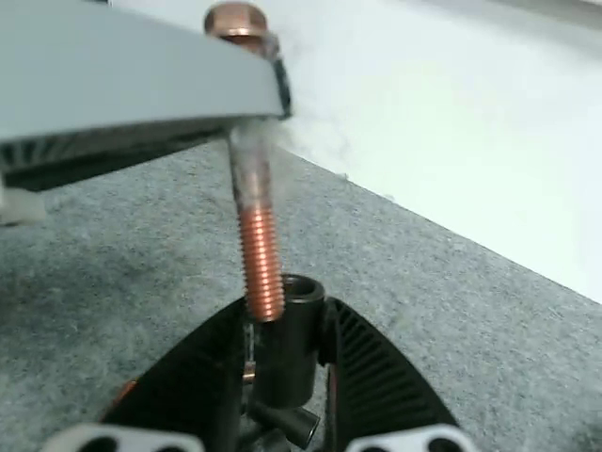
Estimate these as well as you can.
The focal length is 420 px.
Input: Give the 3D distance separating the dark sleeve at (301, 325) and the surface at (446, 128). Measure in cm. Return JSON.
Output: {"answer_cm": 37.8}
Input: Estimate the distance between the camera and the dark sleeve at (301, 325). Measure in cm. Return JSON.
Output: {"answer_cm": 11.9}
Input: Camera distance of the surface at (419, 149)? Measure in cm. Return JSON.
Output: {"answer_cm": 46.6}
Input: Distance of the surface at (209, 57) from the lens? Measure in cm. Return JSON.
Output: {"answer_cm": 8.1}
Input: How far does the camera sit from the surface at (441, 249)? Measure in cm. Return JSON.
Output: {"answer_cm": 43.3}
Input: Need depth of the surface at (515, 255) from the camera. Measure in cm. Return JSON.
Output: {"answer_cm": 44.8}
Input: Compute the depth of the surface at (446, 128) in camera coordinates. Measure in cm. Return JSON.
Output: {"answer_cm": 44.4}
